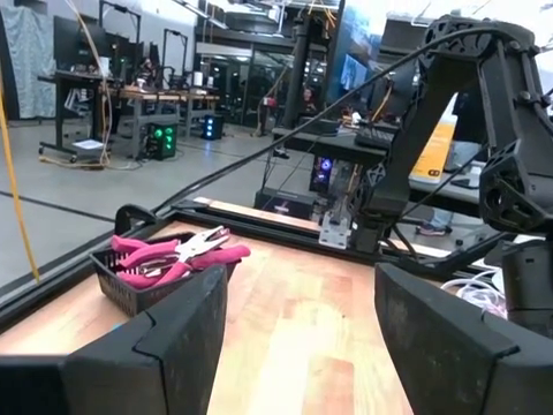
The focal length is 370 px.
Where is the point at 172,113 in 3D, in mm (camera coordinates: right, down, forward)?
(-1598, -1432, 5652)

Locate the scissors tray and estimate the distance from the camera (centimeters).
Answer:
[111,283], 41.3 centimeters

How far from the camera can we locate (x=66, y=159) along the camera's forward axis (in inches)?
169.57

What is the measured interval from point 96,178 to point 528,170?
4172mm

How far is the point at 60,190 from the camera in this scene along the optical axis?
10.902 ft

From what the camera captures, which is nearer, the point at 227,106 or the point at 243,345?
the point at 243,345

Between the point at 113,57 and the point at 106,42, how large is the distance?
0.609 feet

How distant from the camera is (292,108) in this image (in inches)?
53.85

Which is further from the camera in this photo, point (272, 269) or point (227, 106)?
point (227, 106)

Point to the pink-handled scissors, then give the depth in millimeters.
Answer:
(174, 250), 448 millimeters

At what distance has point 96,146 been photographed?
14.459 ft

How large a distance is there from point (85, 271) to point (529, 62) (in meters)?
0.56

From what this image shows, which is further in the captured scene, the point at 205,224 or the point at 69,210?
the point at 69,210

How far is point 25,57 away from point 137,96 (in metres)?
1.55

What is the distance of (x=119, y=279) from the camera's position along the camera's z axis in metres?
0.40

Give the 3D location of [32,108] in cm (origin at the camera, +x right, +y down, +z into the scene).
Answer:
(-329.1, -132.9, 489.2)

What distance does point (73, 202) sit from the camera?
121.99 inches

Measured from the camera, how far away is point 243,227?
0.71 meters

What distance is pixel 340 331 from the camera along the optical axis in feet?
1.53
